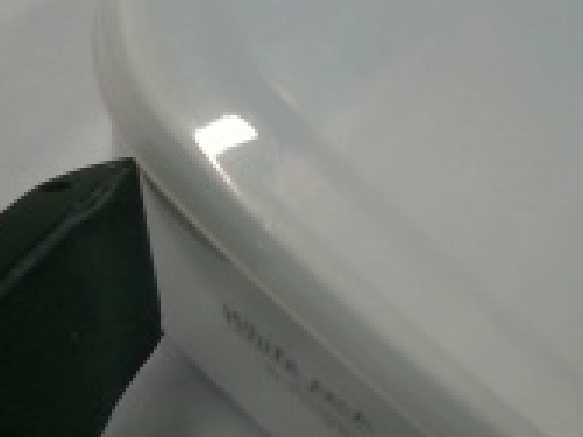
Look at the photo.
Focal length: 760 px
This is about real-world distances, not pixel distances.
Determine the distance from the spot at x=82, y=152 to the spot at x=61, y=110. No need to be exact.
My estimate is 0.01 metres.

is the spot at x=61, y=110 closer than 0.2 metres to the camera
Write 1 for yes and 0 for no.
1

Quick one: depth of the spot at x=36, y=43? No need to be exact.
0.16 metres.

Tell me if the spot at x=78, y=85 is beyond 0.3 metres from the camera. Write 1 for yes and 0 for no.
0

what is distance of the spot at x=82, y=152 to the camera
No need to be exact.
Close to 0.15 metres.

